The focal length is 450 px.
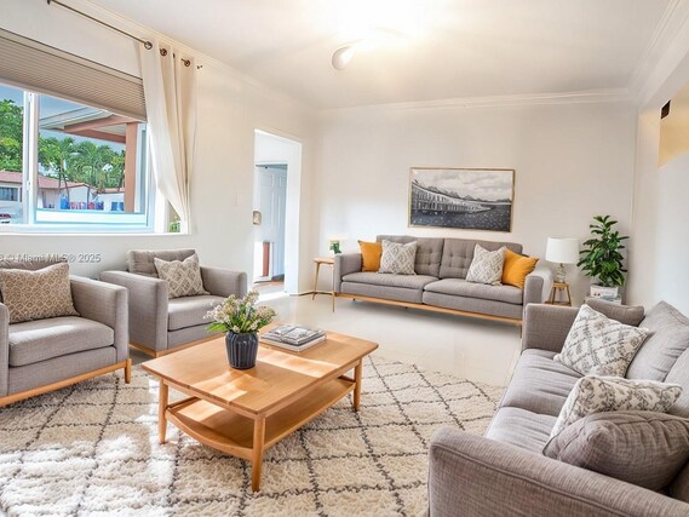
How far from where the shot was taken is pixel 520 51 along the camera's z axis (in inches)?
154

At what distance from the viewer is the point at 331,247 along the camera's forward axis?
6.20 meters

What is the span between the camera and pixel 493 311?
4.51 m

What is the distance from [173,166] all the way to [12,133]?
1.19m

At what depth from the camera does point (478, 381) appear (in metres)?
3.11

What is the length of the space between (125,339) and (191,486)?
1321mm

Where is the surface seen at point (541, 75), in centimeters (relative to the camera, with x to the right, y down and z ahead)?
(196, -182, 450)

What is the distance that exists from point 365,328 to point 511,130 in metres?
2.96

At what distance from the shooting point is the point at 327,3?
10.3ft

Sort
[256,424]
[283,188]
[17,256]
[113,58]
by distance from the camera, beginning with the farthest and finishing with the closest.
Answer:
[283,188]
[113,58]
[17,256]
[256,424]

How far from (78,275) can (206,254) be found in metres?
1.32

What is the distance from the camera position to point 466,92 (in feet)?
17.1

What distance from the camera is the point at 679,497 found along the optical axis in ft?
3.61

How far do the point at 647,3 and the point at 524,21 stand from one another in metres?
0.75

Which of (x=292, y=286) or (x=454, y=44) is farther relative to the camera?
(x=292, y=286)

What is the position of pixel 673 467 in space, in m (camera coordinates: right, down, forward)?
(0.81, 0.52, 1.12)

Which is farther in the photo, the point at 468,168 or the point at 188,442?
the point at 468,168

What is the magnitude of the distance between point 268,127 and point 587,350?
4282 mm

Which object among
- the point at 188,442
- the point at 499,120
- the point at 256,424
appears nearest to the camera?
the point at 256,424

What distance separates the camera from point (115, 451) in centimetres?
203

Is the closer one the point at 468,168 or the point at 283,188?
the point at 468,168

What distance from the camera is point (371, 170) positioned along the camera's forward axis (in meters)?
6.14

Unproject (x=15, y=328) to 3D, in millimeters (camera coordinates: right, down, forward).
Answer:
(-1845, 393, 2492)
